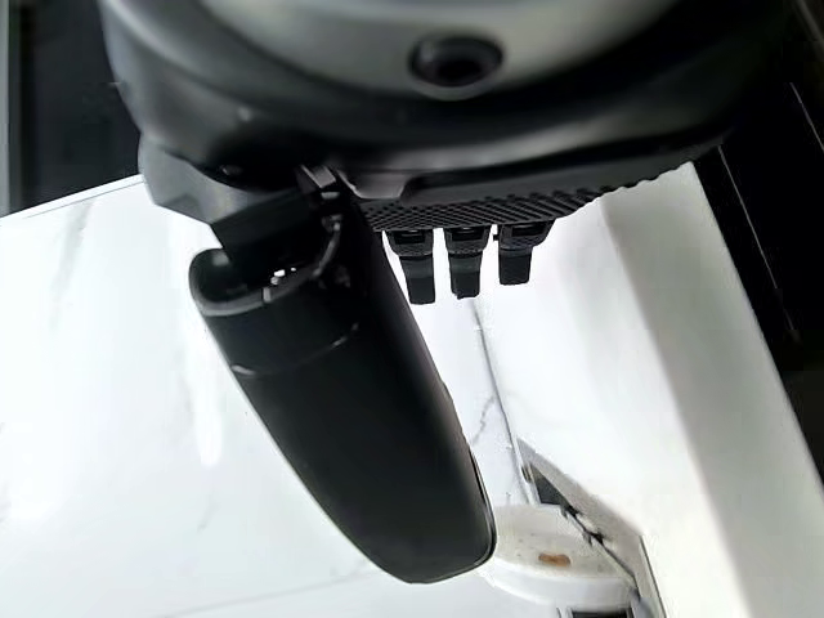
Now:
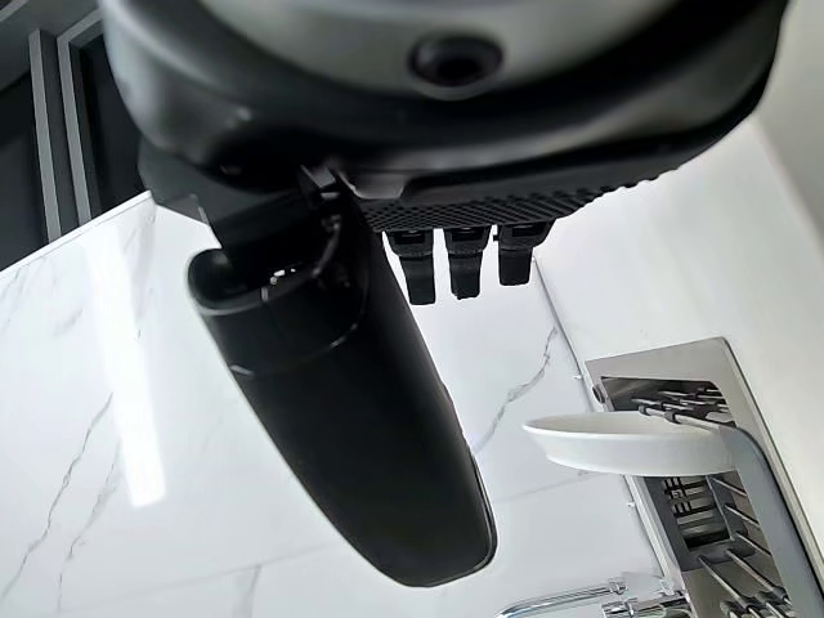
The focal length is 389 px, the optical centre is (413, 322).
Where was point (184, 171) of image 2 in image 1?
on the gripper
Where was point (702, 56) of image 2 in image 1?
on the gripper
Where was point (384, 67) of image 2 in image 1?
on the gripper
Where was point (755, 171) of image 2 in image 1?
[704, 475]
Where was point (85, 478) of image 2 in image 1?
out of view
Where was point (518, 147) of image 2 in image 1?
on the gripper
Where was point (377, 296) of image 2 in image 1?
on the gripper
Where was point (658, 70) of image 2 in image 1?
on the gripper
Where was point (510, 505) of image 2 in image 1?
hidden
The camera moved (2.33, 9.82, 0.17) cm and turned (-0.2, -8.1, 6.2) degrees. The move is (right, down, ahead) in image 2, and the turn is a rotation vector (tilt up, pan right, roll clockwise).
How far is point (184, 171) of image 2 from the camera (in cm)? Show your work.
Same point in image 1: it moves with the camera, so can't triangulate
Depth ~ 5.4 cm
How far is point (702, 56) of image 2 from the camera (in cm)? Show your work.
Same point in image 1: it moves with the camera, so can't triangulate
Depth ~ 4.5 cm
